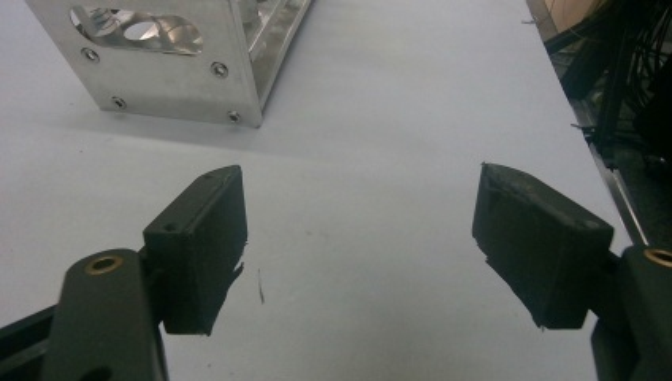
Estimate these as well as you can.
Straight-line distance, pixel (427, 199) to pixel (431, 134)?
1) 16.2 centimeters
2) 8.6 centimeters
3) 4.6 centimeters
3
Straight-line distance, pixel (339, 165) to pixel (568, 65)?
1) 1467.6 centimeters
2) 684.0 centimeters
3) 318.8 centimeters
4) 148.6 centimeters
4
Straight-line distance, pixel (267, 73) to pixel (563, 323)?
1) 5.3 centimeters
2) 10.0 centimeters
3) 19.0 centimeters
3
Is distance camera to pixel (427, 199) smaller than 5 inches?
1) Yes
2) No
2
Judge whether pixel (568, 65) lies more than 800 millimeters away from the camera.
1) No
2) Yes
2
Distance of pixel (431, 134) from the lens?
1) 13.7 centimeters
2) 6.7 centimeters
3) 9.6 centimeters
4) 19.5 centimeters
4
